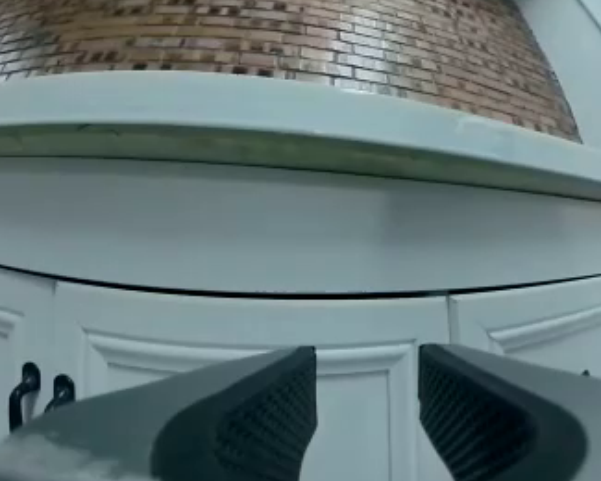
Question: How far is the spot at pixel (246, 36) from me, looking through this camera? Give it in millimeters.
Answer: Roughly 807 millimetres.

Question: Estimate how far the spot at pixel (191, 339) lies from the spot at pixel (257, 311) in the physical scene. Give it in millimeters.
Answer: Roughly 46 millimetres.

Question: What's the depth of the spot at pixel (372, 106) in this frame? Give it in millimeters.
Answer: Roughly 177 millimetres.

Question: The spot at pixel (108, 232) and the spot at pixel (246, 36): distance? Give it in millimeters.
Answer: Roughly 918 millimetres.

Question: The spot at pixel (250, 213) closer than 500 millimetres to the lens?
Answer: Yes.

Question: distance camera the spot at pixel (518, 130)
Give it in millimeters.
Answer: Roughly 184 millimetres.

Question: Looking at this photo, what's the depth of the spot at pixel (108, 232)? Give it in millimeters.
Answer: Roughly 189 millimetres.

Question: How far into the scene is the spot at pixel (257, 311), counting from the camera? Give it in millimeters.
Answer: Roughly 184 millimetres.

